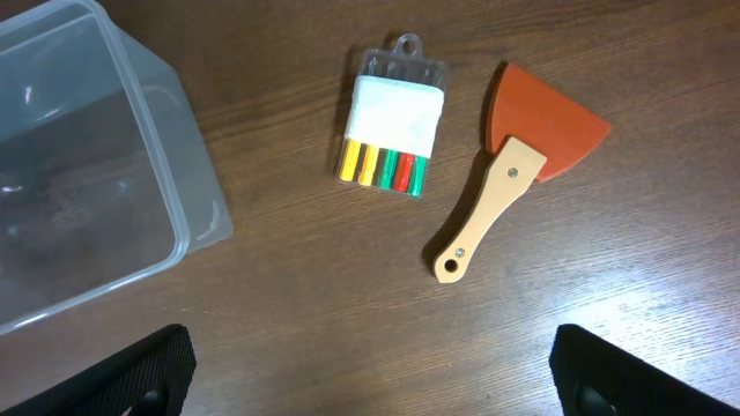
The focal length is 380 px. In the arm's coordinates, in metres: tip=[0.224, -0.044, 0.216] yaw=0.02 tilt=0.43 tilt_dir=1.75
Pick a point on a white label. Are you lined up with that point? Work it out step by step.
White label: at (397, 105)
Going straight down, the gripper lands at: (387, 246)
Error right in the image ≈ 0.008 m
Error up in the image ≈ 0.115 m
Image right, in the arm's axes = (cos(yaw), sin(yaw)) = (cos(0.02), sin(0.02)) = (1.000, 0.020)
Image up, in the arm's axes = (-sin(yaw), cos(yaw)) = (-0.020, 1.000)
Move = error right × image right + error up × image up = 0.008 × (1.000, 0.020) + 0.115 × (-0.020, 1.000) = (0.006, 0.115) m
New position = tip + move = (0.224, -0.044) + (0.006, 0.115) = (0.230, 0.071) m
Length of the move = √(0.006² + 0.115²) = 0.115 m
Lined up (within 0.02 m)? 0.115 ≥ 0.02, so no
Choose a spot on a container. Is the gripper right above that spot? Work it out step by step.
Container: at (113, 206)
Going straight down, the gripper lands at: (387, 246)
Error right in the image ≈ -0.251 m
Error up in the image ≈ 0.034 m
Image right, in the arm's axes = (cos(yaw), sin(yaw)) = (cos(0.02), sin(0.02)) = (1.000, 0.020)
Image up, in the arm's axes = (-sin(yaw), cos(yaw)) = (-0.020, 1.000)
Move = error right × image right + error up × image up = -0.251 × (1.000, 0.020) + 0.034 × (-0.020, 1.000) = (-0.252, 0.029) m
New position = tip + move = (0.224, -0.044) + (-0.252, 0.029) = (-0.028, -0.015) m
Length of the move = √((-0.252)² + 0.029²) = 0.254 m
Lined up (within 0.02 m)? 0.254 ≥ 0.02, so no
